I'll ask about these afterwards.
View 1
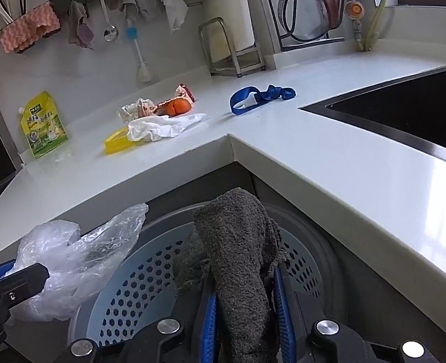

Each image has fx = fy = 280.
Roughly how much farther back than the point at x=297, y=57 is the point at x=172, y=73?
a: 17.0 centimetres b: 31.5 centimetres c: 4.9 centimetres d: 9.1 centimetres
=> a
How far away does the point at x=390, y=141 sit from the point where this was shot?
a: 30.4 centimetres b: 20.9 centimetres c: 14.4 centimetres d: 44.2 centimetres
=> b
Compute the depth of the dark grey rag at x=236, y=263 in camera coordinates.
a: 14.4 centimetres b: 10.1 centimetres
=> b
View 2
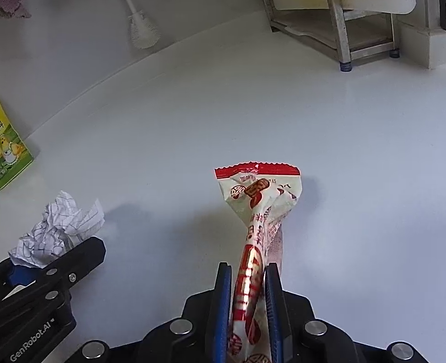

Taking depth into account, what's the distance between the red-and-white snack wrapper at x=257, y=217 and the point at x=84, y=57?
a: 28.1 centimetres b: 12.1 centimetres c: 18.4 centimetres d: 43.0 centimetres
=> d
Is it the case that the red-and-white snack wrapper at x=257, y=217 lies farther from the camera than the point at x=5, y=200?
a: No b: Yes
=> a
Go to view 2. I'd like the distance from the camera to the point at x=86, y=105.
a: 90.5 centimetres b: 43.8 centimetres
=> b
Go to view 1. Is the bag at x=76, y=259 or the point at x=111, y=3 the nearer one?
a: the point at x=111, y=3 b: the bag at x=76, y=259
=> b
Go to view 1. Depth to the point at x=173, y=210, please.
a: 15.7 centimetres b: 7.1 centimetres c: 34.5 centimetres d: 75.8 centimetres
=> c
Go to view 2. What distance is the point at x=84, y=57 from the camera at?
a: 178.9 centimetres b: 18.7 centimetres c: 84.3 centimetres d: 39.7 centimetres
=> d
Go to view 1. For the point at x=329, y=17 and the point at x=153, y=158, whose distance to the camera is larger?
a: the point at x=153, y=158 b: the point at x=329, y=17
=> b
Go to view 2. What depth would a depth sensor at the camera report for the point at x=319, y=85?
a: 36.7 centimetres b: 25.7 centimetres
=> b
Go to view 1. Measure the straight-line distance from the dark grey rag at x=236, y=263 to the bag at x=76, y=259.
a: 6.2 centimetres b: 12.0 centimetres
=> b
